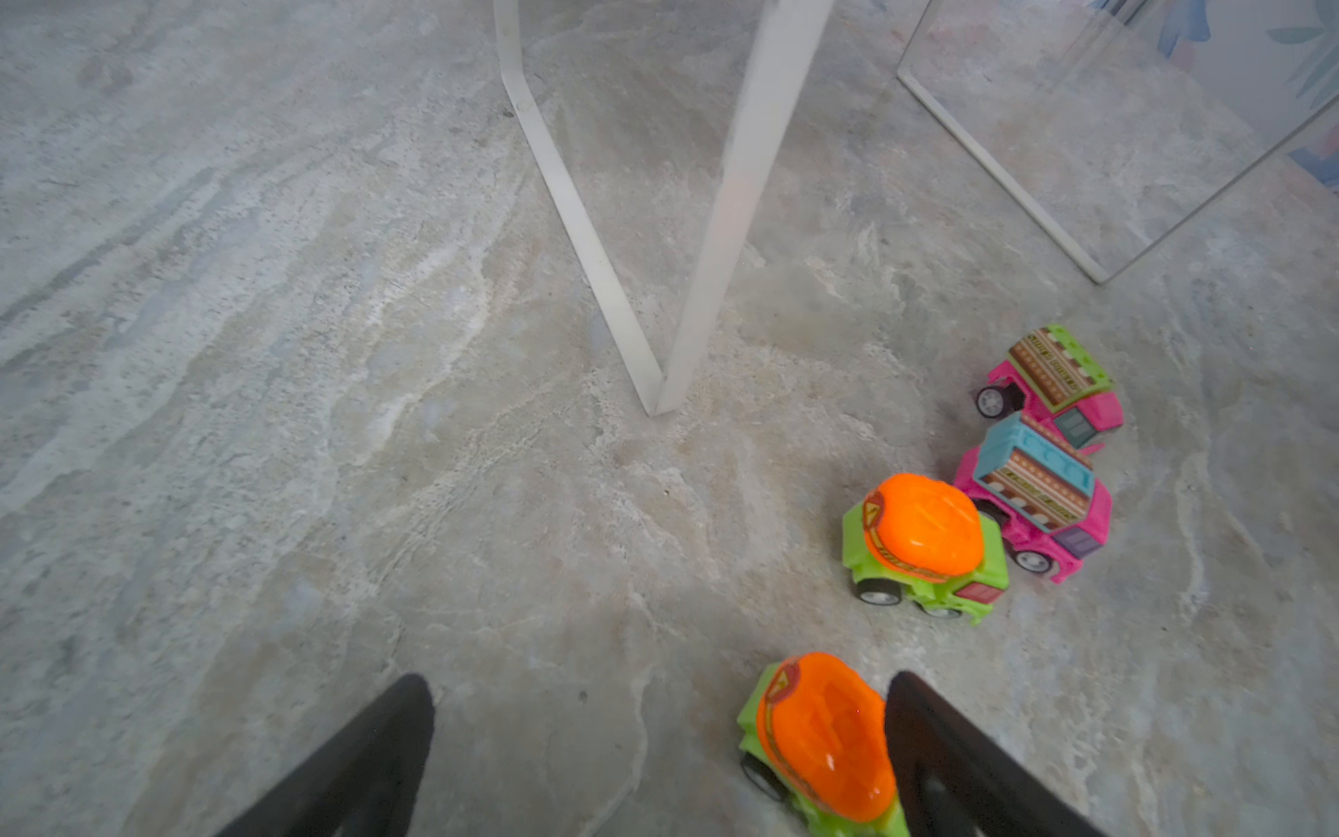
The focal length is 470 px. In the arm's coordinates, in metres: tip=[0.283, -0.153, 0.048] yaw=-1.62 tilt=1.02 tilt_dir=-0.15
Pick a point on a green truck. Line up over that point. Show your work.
Green truck: pixel (826, 733)
Spot straight below the gripper: (630, 708)
Offset right in the picture ≈ 0.038 m
Offset up in the picture ≈ -0.005 m
Picture right, in the arm's axes = (cos(yaw), sin(yaw)) = (cos(-1.62), sin(-1.62)) = (-0.049, -0.999)
Picture up, in the arm's axes = (-sin(yaw), cos(yaw)) = (0.999, -0.049)
Move = offset right · picture right + offset up · picture up = 0.038 · (-0.049, -0.999) + (-0.005) · (0.999, -0.049) = (-0.007, -0.038) m
New position = tip + move = (0.283, -0.153) + (-0.007, -0.038) = (0.276, -0.191) m
Length of the move = √((-0.007)² + (-0.038)²) = 0.039 m
Already lined up (within 0.02 m)? 0.039 ≥ 0.02, so no
